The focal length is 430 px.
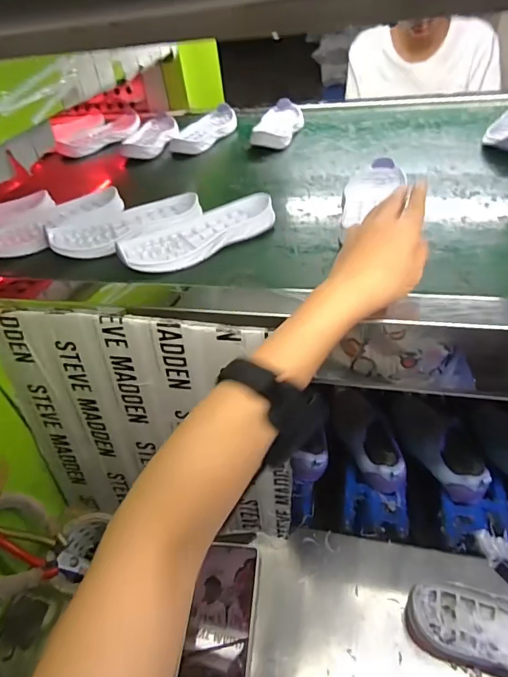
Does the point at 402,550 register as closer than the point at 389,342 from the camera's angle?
Yes

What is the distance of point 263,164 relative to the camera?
0.72 m

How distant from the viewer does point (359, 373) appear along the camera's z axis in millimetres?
892

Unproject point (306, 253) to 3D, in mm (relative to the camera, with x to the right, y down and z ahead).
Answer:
(60, -96, 491)

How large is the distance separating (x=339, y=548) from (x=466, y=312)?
0.37m

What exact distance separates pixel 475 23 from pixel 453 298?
49.36 inches

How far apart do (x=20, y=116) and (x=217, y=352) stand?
386 mm

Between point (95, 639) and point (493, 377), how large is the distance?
871 mm

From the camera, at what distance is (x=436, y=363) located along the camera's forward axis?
81.3cm

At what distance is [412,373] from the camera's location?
33.23 inches

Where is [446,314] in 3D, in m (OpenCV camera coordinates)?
(0.168, -0.021, 0.378)

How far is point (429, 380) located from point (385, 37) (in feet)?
3.52

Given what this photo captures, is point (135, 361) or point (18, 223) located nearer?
point (135, 361)

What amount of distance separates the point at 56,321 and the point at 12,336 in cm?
7.1

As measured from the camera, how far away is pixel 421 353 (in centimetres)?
83.0

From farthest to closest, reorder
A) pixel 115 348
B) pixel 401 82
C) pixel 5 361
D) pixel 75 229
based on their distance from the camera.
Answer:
pixel 401 82
pixel 75 229
pixel 5 361
pixel 115 348

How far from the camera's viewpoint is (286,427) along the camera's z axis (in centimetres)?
30.5

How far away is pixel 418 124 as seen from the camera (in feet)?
2.58

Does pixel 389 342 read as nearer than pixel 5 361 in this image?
No

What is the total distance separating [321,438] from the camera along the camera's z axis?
26.52 inches

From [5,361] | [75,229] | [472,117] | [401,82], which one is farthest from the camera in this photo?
[401,82]

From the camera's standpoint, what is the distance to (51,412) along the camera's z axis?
543mm

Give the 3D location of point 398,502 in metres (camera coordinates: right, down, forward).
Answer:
(0.216, 0.245, 0.638)
